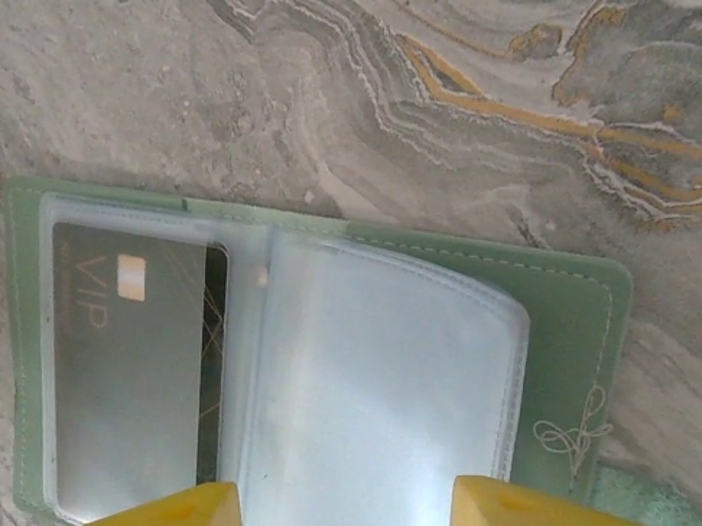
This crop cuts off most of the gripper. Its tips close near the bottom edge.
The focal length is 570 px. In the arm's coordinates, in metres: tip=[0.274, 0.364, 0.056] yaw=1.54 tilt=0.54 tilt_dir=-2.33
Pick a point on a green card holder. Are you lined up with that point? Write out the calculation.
Green card holder: at (569, 335)
Spot straight below the gripper: (377, 472)
Gap right in the image ≈ 0.033 m
Gap up in the image ≈ 0.024 m
Image right, in the arm's axes = (cos(yaw), sin(yaw)) = (cos(1.54), sin(1.54)) = (0.031, 1.000)
Image up, in the arm's axes = (-sin(yaw), cos(yaw)) = (-1.000, 0.031)
Move = gap right · image right + gap up · image up = 0.033 · (0.031, 1.000) + 0.024 · (-1.000, 0.031) = (-0.023, 0.034) m
Target = tip + move = (0.274, 0.364) + (-0.023, 0.034) = (0.251, 0.398) m
Length of the move = √((-0.023)² + 0.034²) = 0.041 m
Lined up (within 0.02 m)? 0.041 ≥ 0.02, so no
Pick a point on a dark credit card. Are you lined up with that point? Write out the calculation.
Dark credit card: at (129, 364)
Spot straight below the gripper: (377, 472)
Gap right in the image ≈ -0.072 m
Gap up in the image ≈ 0.012 m
Image right, in the arm's axes = (cos(yaw), sin(yaw)) = (cos(1.54), sin(1.54)) = (0.031, 1.000)
Image up, in the arm's axes = (-sin(yaw), cos(yaw)) = (-1.000, 0.031)
Move = gap right · image right + gap up · image up = -0.072 · (0.031, 1.000) + 0.012 · (-1.000, 0.031) = (-0.014, -0.072) m
Target = tip + move = (0.274, 0.364) + (-0.014, -0.072) = (0.260, 0.292) m
Length of the move = √((-0.014)² + (-0.072)²) = 0.073 m
Lined up (within 0.02 m)? 0.073 ≥ 0.02, so no
